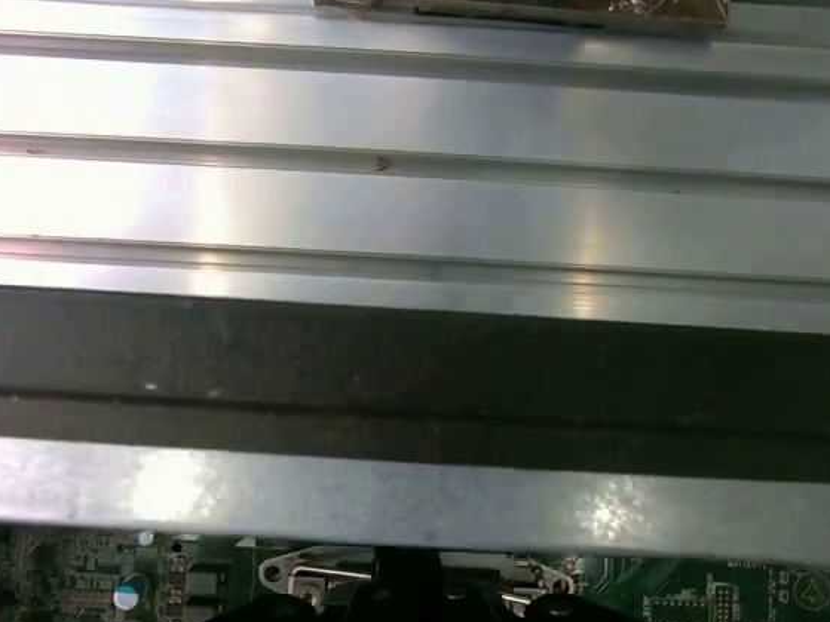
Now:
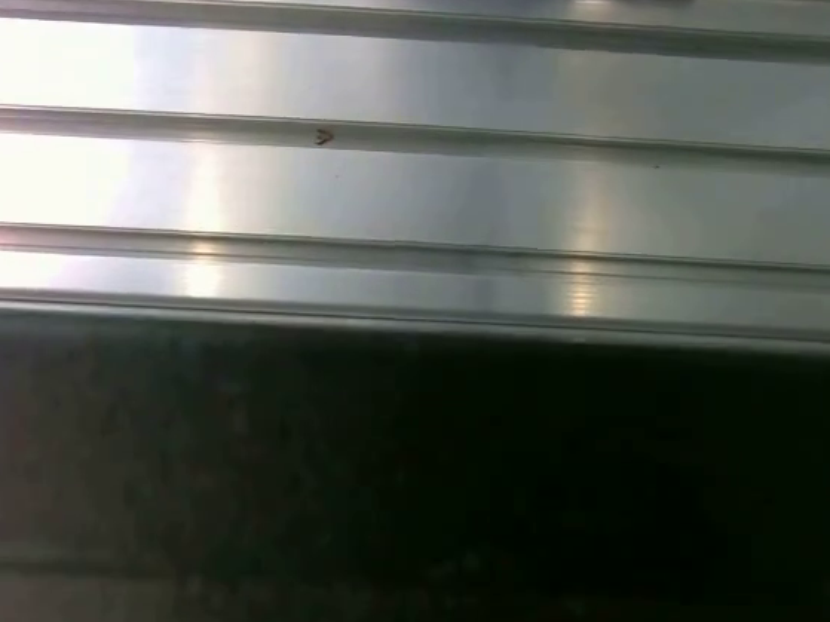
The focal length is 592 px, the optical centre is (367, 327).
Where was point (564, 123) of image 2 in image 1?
[593, 155]
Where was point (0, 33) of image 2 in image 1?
[96, 72]
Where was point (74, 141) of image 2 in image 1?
[160, 167]
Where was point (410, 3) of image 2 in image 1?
[457, 47]
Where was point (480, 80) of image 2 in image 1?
[518, 116]
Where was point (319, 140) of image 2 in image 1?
[378, 167]
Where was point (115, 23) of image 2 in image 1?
[196, 63]
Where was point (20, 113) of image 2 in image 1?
[112, 142]
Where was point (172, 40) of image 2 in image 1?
[247, 79]
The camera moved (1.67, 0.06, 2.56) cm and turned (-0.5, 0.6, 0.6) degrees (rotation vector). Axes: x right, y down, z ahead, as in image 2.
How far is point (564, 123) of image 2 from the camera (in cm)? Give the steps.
Match in image 1: (593, 155)
Lens distortion: small
With the camera's turn undone = (593, 155) rotated by (0.5, -0.6, -0.6) degrees = (585, 148)
Disparity in y = 148 - 123 = 25 px
Pixels from centre = 148 - 327 = -179 px
Depth = (focal length * move down - pixels from centre * move ahead) / disparity = (592 * 0.06 - (-179) * 2.56) / 25 = (35.52 - (-458.24)) / 25 = 493.76 / 25 = 19.8 cm
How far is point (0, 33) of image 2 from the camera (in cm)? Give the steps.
Match in image 1: (96, 72)
Lens distortion: small
With the camera's turn undone = (96, 72) rotated by (0.5, -0.6, -0.6) degrees = (85, 67)
Disparity in x = 85 - 0 = 85 px
Pixels from centre = 85 - 367 = -282 px
Depth = (focal length * move right - pixels from centre * move ahead) / disparity = (592 * 1.67 - (-282) * 2.56) / 85 = (988.64 - (-721.92)) / 85 = 1710.56 / 85 = 20.1 cm
